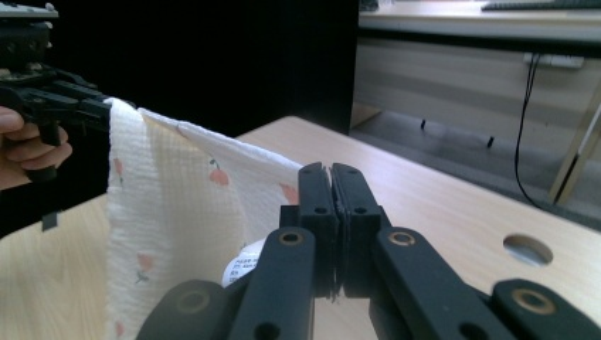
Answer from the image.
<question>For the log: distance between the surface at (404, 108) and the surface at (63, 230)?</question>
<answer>Approx. 161.5 centimeters</answer>
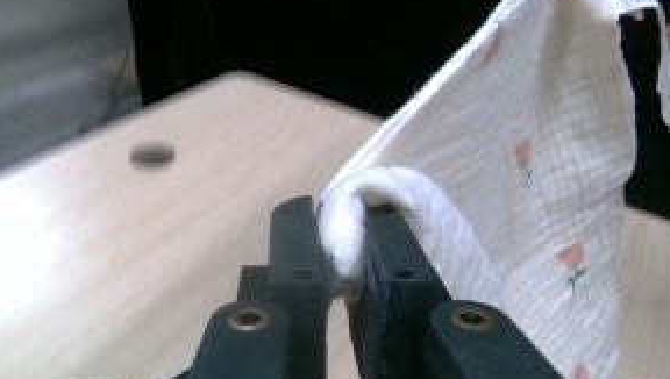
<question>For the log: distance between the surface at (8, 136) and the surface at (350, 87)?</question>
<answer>Approx. 121.4 centimeters</answer>
